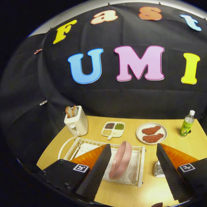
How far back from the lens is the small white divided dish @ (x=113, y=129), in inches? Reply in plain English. The depth of the small white divided dish @ (x=113, y=129) is 25.7 inches.
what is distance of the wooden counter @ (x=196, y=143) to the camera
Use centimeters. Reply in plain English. Relative to the camera, the wooden counter @ (x=196, y=143) sits at a depth of 30.3 centimeters.
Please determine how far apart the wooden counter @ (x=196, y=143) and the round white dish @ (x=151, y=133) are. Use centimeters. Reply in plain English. The straight-line distance between the wooden counter @ (x=196, y=143) and the round white dish @ (x=151, y=133) is 32.4 centimeters.
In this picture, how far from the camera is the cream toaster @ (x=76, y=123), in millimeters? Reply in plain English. The cream toaster @ (x=76, y=123) has a depth from the camera of 589 millimeters.
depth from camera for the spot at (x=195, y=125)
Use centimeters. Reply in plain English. The camera is separated from the spot at (x=195, y=125) by 43.3 centimeters.
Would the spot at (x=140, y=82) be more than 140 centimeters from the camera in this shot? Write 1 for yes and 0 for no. 0
